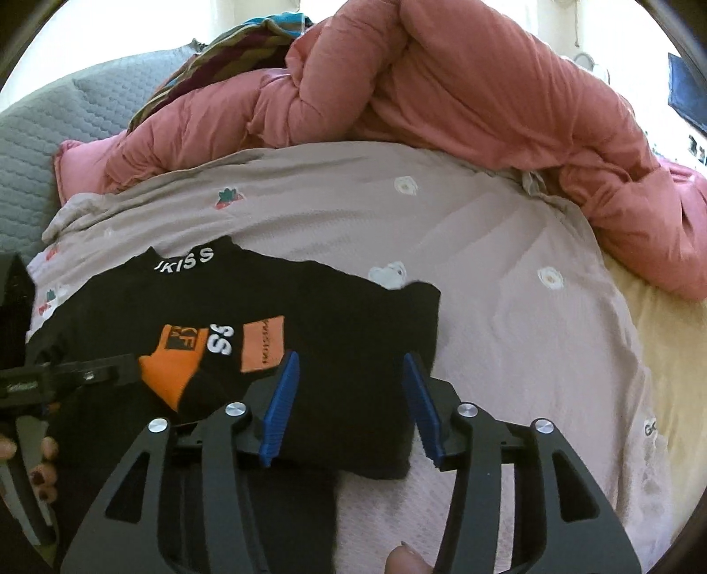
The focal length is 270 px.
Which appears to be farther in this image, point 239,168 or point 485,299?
point 239,168

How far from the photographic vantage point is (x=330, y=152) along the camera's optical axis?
430mm

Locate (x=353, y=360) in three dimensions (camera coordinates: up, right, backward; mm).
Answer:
(-50, 2, -191)

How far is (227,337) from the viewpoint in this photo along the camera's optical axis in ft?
0.72

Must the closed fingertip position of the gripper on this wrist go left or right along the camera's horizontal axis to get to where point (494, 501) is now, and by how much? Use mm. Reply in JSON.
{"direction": "right", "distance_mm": 31}

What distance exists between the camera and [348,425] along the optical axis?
0.501ft

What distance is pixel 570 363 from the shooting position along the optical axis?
17.8 cm

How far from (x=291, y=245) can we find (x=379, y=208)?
5.00 inches

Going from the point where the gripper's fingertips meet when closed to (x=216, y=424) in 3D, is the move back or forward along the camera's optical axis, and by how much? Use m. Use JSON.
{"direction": "back", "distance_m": 0.062}

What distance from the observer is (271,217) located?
1.097 ft

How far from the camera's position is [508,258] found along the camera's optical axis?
271 millimetres

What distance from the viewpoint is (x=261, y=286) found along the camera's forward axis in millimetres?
260

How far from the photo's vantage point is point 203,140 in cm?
42.3

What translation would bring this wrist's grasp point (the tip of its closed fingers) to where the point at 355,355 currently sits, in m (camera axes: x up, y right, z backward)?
(-0.011, 0.002, -0.064)

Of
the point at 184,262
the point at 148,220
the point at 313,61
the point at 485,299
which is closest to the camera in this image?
the point at 485,299

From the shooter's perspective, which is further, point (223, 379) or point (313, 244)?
point (313, 244)

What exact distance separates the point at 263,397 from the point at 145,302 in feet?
0.89

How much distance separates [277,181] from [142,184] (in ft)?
1.14

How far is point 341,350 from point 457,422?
13.2 centimetres

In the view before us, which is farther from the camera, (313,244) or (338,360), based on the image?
(313,244)

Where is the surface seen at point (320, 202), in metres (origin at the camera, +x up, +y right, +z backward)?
(0.122, -0.042, -0.362)

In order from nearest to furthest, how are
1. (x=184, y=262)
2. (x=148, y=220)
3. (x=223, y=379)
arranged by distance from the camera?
(x=223, y=379) < (x=184, y=262) < (x=148, y=220)

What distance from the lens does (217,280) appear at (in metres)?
0.27

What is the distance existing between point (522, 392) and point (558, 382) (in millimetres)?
40

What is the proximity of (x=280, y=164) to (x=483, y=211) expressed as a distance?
0.34 metres

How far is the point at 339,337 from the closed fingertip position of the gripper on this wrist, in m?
0.08

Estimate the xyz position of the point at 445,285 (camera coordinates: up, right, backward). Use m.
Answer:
(0.005, 0.093, -0.255)
